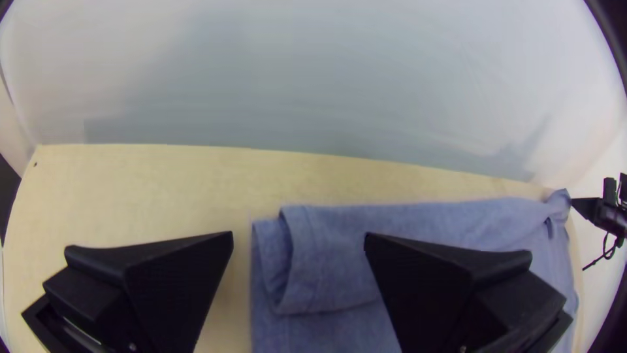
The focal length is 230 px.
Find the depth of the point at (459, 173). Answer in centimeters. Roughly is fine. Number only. 20
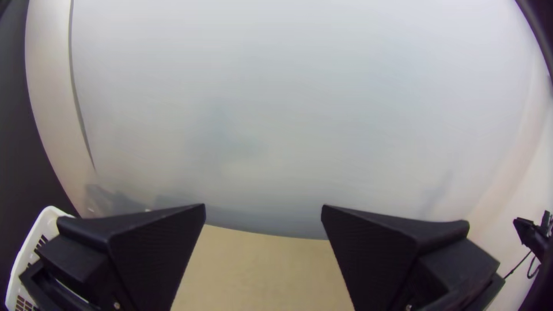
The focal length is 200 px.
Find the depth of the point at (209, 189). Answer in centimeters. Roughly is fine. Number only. 56
